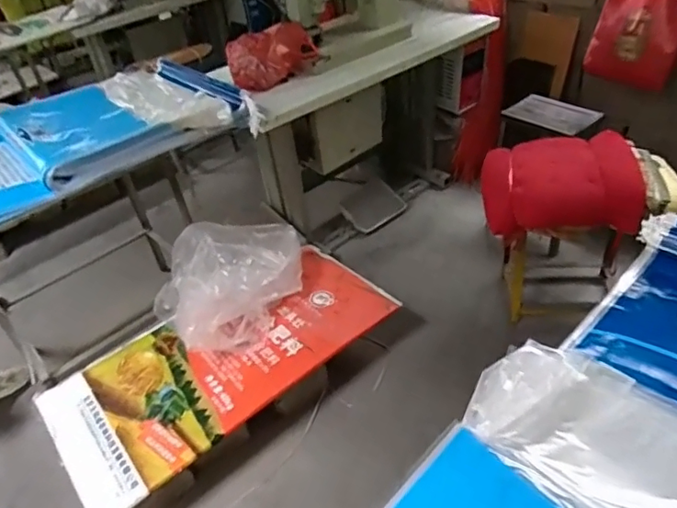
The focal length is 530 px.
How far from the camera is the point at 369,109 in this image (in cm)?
212.7

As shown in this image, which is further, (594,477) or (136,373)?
(136,373)

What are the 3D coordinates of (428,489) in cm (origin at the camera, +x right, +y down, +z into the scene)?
(10.4, 27.2, 61.4)

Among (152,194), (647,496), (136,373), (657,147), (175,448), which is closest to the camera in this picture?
(647,496)

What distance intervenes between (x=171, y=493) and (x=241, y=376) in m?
0.365

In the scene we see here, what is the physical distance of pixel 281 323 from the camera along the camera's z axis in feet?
5.516

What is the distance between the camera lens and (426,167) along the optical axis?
8.290 ft

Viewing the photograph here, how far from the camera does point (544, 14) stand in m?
2.156

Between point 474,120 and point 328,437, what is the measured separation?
1.634 m

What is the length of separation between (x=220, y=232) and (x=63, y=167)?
1.636 ft

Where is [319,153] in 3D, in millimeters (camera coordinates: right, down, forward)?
(-76, -398, 2093)

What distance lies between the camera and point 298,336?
64.91 inches

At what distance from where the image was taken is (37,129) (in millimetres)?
1598

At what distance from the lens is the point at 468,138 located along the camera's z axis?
8.360 ft

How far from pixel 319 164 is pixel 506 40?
1071 millimetres

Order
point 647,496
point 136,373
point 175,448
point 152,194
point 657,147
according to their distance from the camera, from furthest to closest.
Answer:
1. point 152,194
2. point 657,147
3. point 136,373
4. point 175,448
5. point 647,496

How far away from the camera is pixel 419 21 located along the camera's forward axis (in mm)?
2077

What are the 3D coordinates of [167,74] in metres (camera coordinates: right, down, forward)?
(-0.616, -0.646, 1.908)

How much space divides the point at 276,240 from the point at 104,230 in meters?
1.288

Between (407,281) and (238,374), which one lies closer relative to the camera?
(238,374)

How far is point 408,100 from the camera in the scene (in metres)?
2.295

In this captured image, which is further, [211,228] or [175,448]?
[211,228]

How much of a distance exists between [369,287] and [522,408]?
43.30 inches
